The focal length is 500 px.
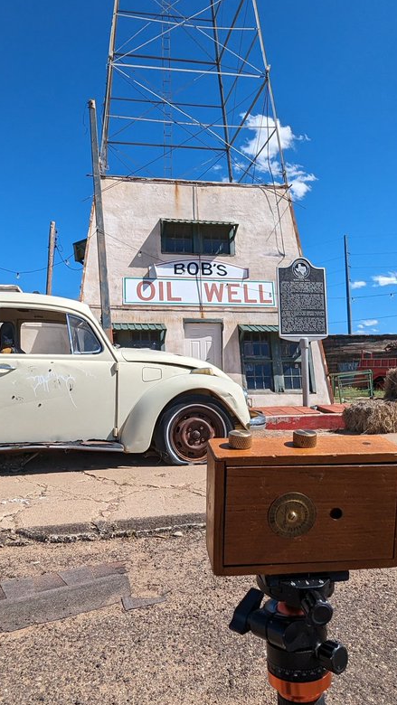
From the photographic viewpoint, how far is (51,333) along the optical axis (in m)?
5.38

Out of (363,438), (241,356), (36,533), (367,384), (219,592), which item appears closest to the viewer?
(363,438)

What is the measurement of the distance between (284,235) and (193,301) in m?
3.47

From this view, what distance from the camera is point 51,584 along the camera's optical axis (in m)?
2.57

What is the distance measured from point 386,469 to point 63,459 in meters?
5.35

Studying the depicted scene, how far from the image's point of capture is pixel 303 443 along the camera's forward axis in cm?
92

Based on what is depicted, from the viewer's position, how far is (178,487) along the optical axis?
442 centimetres

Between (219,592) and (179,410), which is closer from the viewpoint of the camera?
(219,592)

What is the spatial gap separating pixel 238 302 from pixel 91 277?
391 centimetres

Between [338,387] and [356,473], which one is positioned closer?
[356,473]

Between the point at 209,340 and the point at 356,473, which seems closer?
the point at 356,473

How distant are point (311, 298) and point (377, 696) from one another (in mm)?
9825

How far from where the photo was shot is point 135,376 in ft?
17.5

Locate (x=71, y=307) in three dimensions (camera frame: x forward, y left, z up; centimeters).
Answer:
(550, 139, 49)

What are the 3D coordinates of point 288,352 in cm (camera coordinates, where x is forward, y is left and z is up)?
(1358, -240, 2)

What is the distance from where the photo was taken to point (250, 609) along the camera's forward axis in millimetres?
885

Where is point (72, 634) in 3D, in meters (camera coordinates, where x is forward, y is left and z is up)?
(2.13, 0.53, -1.18)

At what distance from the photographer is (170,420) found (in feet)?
17.5

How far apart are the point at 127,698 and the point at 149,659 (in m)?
0.23

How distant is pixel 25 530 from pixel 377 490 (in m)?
2.94

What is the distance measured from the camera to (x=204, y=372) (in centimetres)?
562

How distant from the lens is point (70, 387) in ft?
16.7

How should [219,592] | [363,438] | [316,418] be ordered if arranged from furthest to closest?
[316,418], [219,592], [363,438]
